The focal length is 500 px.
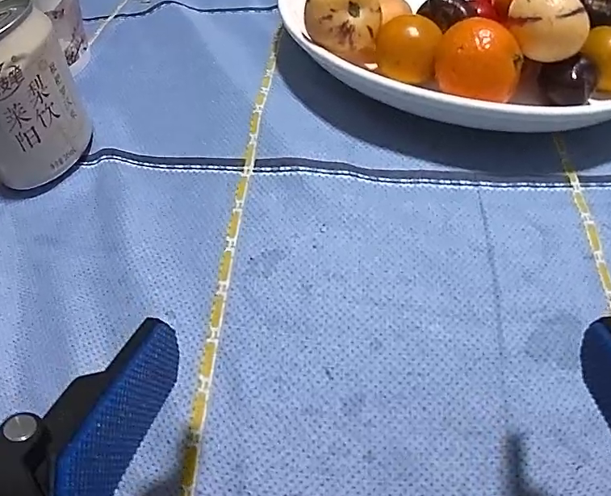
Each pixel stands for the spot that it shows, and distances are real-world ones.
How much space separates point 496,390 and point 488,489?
3.7 centimetres

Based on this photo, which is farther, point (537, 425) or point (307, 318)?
point (307, 318)

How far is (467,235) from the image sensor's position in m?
0.199

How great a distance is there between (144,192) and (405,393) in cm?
15.3

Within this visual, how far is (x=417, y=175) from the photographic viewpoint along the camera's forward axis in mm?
222

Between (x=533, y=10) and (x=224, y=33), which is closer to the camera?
(x=533, y=10)

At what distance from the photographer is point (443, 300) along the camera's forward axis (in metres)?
0.184

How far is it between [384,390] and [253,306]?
0.060 meters

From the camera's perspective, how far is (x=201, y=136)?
9.97 inches

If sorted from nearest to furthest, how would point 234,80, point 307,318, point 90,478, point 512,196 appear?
1. point 90,478
2. point 307,318
3. point 512,196
4. point 234,80

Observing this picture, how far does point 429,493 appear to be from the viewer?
0.144 meters

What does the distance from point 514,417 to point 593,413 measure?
30mm

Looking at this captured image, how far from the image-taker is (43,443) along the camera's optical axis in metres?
0.073

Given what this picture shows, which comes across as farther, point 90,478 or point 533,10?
point 533,10

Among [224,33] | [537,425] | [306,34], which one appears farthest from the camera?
[224,33]

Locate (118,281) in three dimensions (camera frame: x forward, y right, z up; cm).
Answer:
(20.5, -8.1, -1.6)

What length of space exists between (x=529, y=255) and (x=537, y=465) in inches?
3.46

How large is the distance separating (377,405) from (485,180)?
116 millimetres

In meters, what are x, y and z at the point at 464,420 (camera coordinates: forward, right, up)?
(0.156, 0.052, -0.060)

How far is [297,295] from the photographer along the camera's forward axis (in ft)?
0.635

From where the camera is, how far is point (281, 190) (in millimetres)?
225

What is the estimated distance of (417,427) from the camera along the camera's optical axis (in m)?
0.158

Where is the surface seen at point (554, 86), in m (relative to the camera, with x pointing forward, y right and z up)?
(0.214, 0.123, 0.079)
